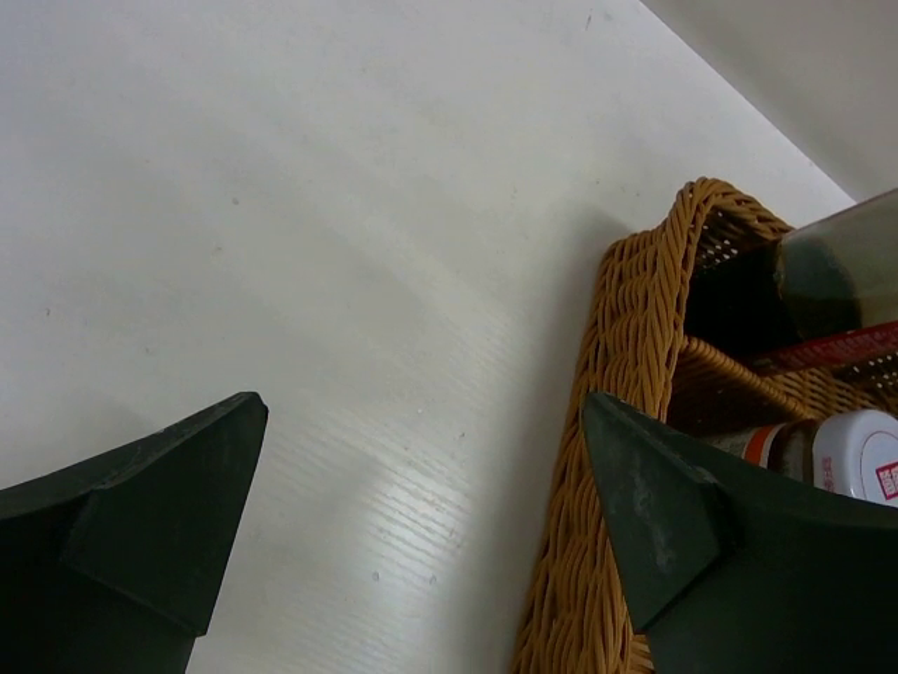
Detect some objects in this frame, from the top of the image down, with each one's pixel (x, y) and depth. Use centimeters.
- dark glass bottle: [825, 292]; 22.2 cm
- brown wicker basket: [634, 347]; 24.1 cm
- jar with white lid: [855, 454]; 19.1 cm

